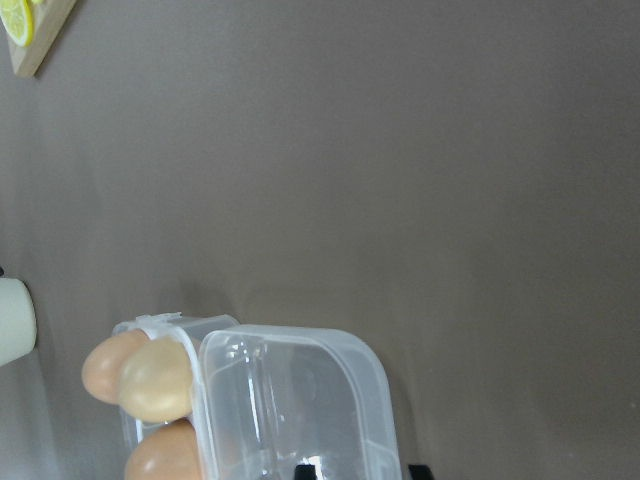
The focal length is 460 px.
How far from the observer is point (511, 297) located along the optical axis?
0.491 ft

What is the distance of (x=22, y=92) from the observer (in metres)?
0.506

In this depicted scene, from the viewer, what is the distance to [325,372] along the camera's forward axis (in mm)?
206

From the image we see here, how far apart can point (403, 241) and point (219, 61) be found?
14.6cm

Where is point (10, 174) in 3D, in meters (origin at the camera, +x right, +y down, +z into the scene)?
(-0.396, -0.082, 0.587)

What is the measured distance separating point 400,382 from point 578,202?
96 mm

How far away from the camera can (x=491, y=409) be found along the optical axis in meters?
0.159

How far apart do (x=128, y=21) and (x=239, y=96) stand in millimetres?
139

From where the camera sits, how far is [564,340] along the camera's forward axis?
140mm

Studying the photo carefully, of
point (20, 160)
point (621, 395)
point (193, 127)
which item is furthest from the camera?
point (20, 160)

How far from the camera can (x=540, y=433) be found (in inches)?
5.83

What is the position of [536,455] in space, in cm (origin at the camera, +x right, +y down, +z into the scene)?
(7.0, 7.1, 15.0)

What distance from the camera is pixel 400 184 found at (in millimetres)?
175

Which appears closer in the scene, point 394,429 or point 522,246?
point 522,246

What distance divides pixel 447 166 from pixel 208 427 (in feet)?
0.555

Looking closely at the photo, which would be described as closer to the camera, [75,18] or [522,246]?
[522,246]

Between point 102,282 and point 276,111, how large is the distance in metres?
0.269

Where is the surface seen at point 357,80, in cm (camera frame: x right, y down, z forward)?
(1.4, -6.3, 18.3)

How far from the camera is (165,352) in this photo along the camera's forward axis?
238mm

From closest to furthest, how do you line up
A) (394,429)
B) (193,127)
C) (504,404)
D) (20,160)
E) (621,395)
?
1. (621,395)
2. (504,404)
3. (394,429)
4. (193,127)
5. (20,160)

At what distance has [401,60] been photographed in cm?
16.8

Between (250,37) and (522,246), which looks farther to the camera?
(250,37)

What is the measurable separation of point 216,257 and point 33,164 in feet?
1.183
